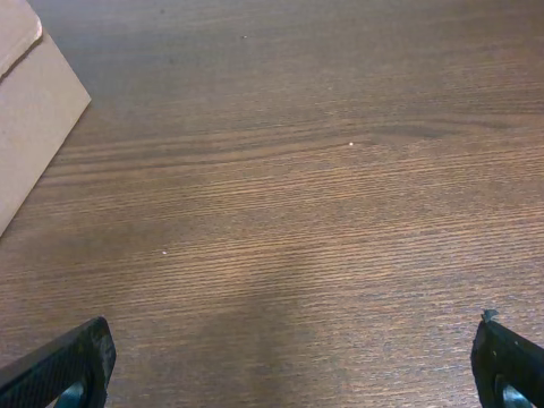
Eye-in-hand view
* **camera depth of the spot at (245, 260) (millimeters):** 215
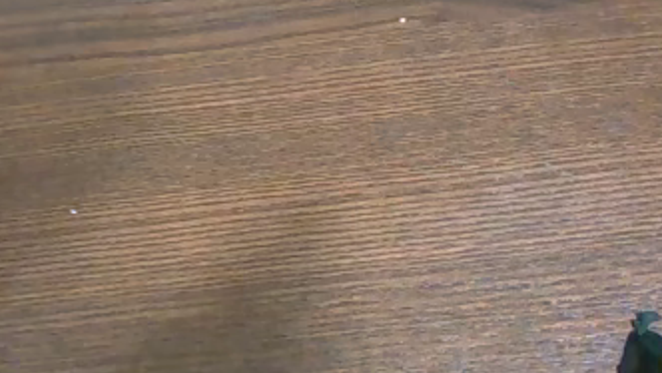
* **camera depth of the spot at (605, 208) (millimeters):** 215
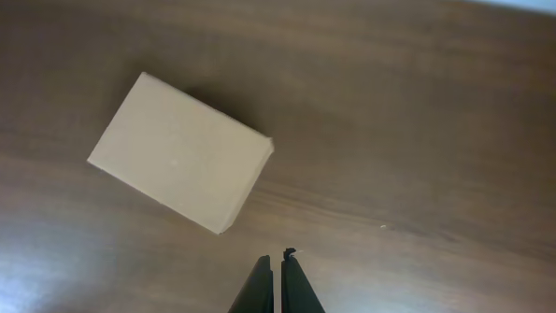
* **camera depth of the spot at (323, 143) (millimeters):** 493
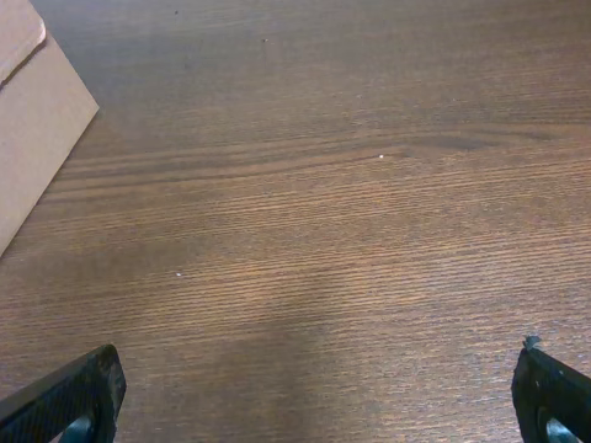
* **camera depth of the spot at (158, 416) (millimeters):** 184
